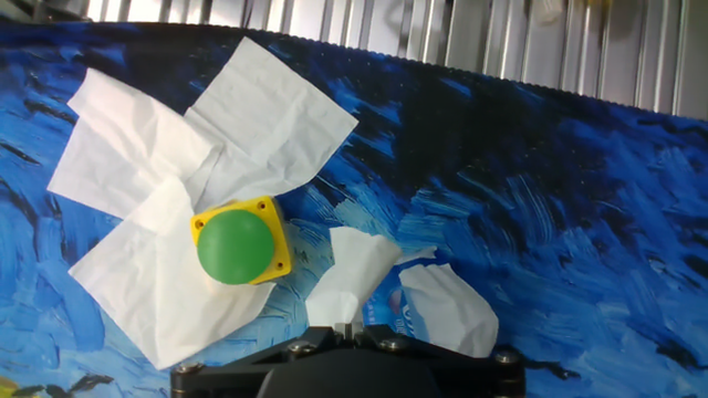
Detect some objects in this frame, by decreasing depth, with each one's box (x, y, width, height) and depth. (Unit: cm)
1. blue tissue packet: [363, 259, 76, 83], 42.0 cm
2. green push button: [197, 210, 77, 74], 38.8 cm

